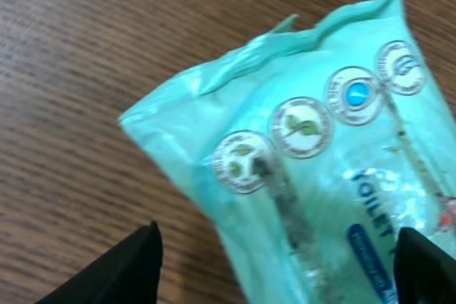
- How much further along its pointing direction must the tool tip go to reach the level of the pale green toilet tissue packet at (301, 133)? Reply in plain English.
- Ignoring sideways offset, the pale green toilet tissue packet at (301, 133) is ahead of the fingertips along the gripper's axis by 9 mm.
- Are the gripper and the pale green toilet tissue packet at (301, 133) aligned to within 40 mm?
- Yep.
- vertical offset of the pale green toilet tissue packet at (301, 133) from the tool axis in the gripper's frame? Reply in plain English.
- The up/down move of the end effector in its own frame that lines it up with the pale green toilet tissue packet at (301, 133) is 26 mm up.
